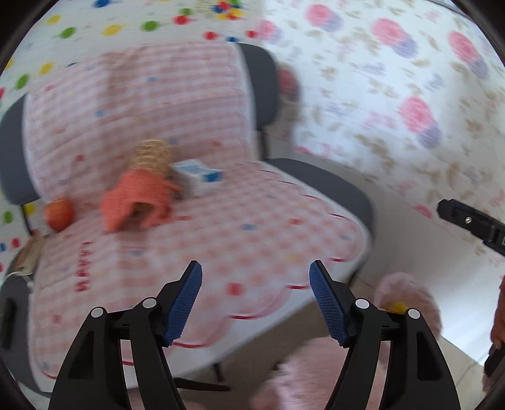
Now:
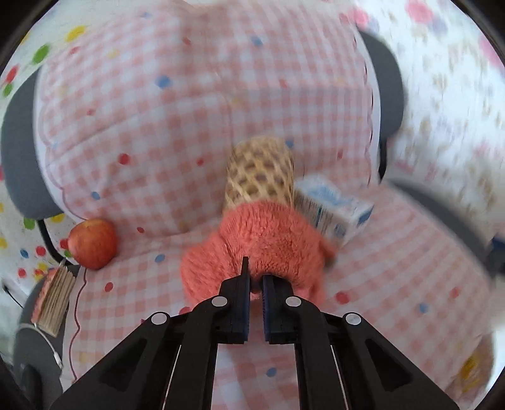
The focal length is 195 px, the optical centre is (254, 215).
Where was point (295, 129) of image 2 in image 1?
[177, 131]
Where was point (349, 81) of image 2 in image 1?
[219, 91]
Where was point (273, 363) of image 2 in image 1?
[138, 247]
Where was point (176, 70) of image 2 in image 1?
[105, 106]
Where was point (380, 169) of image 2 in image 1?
[264, 152]
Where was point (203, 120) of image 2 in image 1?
[119, 133]
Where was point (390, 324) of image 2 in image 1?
[214, 231]
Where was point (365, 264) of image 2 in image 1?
[209, 204]
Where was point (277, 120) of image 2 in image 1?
[163, 127]
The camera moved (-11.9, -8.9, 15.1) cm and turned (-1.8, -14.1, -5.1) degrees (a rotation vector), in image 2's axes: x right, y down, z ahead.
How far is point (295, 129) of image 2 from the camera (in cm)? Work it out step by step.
In image 1: (177, 131)
Lens distortion: too large to triangulate
Estimated depth ≈ 25.9 cm
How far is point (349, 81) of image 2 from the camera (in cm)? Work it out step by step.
In image 1: (219, 91)
Lens distortion: too large to triangulate
Estimated depth ≈ 24.4 cm
